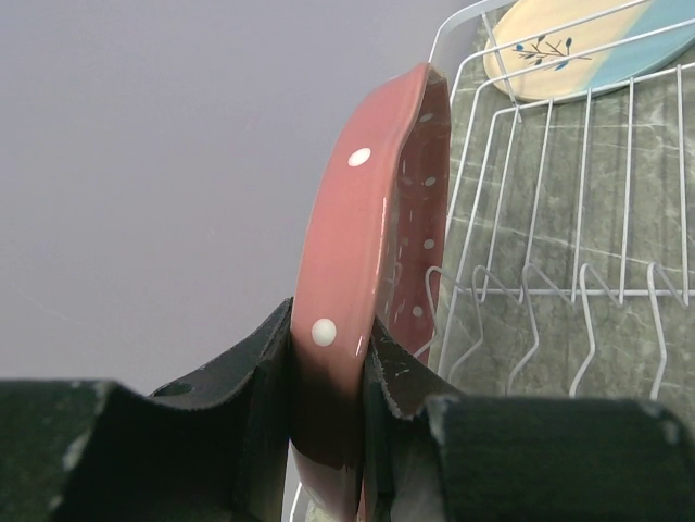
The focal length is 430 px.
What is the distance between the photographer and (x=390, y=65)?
40.2 centimetres

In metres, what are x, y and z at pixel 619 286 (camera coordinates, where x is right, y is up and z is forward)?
(0.185, -0.015, 0.285)

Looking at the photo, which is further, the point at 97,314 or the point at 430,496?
the point at 97,314

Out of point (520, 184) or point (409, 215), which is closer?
point (409, 215)

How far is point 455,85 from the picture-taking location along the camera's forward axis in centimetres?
47.8

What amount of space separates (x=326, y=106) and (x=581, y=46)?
0.26 meters

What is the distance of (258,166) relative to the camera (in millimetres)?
297

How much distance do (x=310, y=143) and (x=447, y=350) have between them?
19.5cm

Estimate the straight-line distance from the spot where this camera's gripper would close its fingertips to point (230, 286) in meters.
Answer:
0.15

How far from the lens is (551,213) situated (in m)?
0.34

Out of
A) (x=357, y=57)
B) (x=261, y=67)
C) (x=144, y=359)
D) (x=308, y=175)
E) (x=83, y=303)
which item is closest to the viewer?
(x=83, y=303)

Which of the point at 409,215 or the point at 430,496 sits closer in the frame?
the point at 430,496

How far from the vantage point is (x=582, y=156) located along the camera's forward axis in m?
0.35

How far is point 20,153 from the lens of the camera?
7.70 inches

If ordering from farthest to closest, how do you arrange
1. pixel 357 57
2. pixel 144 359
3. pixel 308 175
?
pixel 357 57 > pixel 308 175 > pixel 144 359

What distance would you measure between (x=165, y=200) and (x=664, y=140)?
35.8 centimetres

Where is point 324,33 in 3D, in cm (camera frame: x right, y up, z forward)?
(-1.7, 18.3, 33.5)

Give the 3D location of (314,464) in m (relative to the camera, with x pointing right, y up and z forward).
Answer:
(-0.008, -0.052, 0.110)

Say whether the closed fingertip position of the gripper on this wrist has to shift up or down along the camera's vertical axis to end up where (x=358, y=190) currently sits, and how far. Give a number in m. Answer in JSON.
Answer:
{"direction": "up", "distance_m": 0.037}

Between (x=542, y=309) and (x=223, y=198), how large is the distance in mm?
238

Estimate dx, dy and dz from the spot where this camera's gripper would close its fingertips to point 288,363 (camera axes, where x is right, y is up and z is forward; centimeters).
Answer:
(-1.0, -1.0, -3.1)

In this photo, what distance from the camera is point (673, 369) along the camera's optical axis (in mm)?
247

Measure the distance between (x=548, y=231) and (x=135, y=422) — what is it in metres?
0.35

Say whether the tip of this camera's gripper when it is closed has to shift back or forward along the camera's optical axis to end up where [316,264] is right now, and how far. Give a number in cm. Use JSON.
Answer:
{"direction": "back", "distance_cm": 3.8}

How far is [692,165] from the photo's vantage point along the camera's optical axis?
0.30 metres

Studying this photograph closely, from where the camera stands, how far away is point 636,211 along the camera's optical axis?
30.3 centimetres

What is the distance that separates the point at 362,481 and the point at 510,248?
0.28 m
